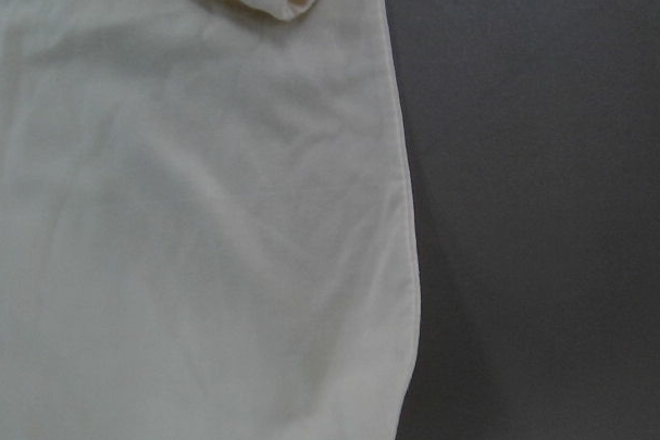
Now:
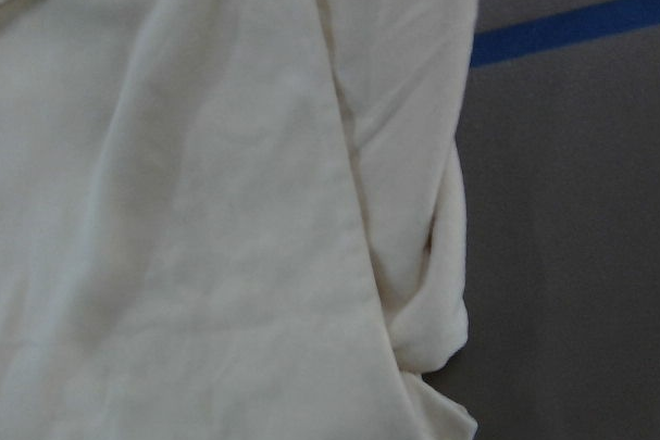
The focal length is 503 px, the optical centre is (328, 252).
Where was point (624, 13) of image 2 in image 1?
out of view
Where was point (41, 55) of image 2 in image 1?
out of view
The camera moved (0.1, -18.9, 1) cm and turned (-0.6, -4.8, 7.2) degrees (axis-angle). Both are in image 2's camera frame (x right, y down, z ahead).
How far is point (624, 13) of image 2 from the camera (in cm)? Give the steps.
Same point in image 1: out of view, so can't triangulate
Depth by eye ~ 14.9 cm
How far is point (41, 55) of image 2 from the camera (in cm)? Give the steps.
Same point in image 1: out of view, so can't triangulate
Depth by eye ~ 18.6 cm
